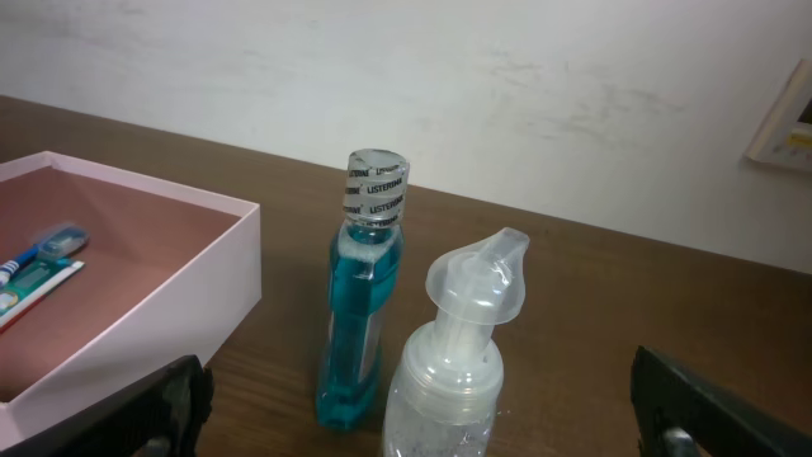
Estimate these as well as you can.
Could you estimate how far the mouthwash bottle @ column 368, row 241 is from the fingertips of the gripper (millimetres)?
About 119 millimetres.
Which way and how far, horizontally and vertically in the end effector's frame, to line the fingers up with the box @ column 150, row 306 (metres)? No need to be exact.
0.13 metres to the left, 0.06 metres down.
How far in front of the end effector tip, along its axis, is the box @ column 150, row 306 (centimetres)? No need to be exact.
About 10 centimetres.
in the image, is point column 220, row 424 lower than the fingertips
Yes.
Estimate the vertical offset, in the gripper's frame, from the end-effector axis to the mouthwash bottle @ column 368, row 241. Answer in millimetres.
23 millimetres down.
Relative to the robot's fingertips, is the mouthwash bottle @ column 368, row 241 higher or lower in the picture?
Higher.
